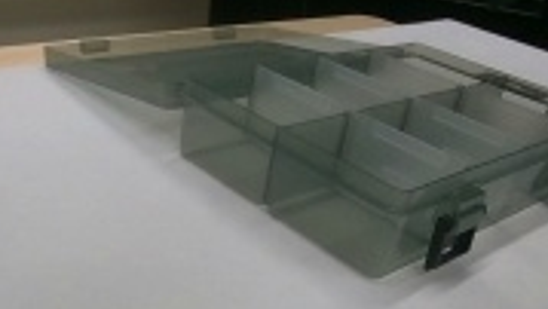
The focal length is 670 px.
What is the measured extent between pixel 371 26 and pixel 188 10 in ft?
4.184

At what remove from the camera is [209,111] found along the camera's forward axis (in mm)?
306

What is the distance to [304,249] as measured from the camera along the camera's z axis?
279mm

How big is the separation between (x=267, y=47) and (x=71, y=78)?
0.164 m

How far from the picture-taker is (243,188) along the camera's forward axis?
1.011 ft

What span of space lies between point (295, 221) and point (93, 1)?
156.2 cm

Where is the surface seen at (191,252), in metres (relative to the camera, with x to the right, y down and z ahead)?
(-0.033, 0.039, 0.260)

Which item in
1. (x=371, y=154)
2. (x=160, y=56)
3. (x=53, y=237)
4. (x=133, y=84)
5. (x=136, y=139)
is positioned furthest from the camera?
(x=160, y=56)

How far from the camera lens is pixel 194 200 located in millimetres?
298

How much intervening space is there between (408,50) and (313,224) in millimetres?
197

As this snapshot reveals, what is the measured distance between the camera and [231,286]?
245mm

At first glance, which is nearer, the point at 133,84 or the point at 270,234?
the point at 270,234

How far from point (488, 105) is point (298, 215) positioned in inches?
5.66

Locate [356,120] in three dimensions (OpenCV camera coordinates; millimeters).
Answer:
(36, -14, 313)

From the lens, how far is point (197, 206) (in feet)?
0.962

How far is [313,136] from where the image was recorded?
11.93 inches

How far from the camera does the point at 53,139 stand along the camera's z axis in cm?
32.7

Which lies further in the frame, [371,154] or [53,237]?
[371,154]

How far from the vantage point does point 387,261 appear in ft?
0.866

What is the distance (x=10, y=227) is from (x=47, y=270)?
0.033 metres

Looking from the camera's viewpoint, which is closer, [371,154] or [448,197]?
[448,197]

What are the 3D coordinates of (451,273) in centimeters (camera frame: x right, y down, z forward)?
(7.2, 5.0, 28.4)

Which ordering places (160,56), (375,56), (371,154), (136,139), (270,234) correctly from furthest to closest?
(160,56) → (375,56) → (136,139) → (371,154) → (270,234)
